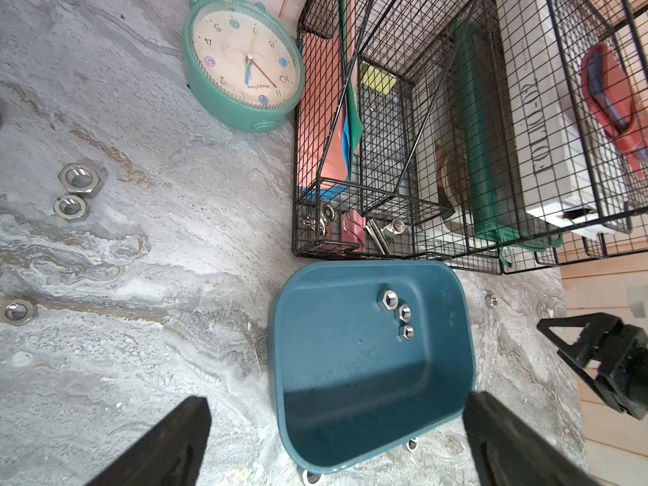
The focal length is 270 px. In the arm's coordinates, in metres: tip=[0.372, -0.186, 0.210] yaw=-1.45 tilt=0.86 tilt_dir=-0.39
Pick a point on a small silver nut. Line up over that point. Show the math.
Small silver nut: at (70, 206)
Spot straight below the gripper: (237, 353)
Error right in the picture ≈ -0.139 m
Error up in the picture ≈ 0.112 m
Picture right, in the arm's axes = (cos(yaw), sin(yaw)) = (cos(-1.45), sin(-1.45)) = (0.121, -0.993)
Picture up, in the arm's axes = (-sin(yaw), cos(yaw)) = (0.993, 0.121)
Move = error right * picture right + error up * picture up = -0.139 * (0.121, -0.993) + 0.112 * (0.993, 0.121) = (0.094, 0.152) m
Target = tip + move = (0.372, -0.186) + (0.094, 0.152) = (0.466, -0.034) m
Length of the move = sqrt(0.094^2 + 0.152^2) = 0.179 m
Lined up already (within 0.02 m)? 0.179 >= 0.02, so no
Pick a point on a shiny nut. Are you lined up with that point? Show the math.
Shiny nut: at (16, 312)
Spot straight below the gripper: (237, 353)
Error right in the picture ≈ -0.154 m
Error up in the picture ≈ 0.034 m
Picture right, in the arm's axes = (cos(yaw), sin(yaw)) = (cos(-1.45), sin(-1.45)) = (0.121, -0.993)
Picture up, in the arm's axes = (-sin(yaw), cos(yaw)) = (0.993, 0.121)
Move = error right * picture right + error up * picture up = -0.154 * (0.121, -0.993) + 0.034 * (0.993, 0.121) = (0.015, 0.157) m
Target = tip + move = (0.372, -0.186) + (0.015, 0.157) = (0.387, -0.029) m
Length of the move = sqrt(0.015^2 + 0.157^2) = 0.158 m
Lined up (within 0.02 m)? 0.158 >= 0.02, so no
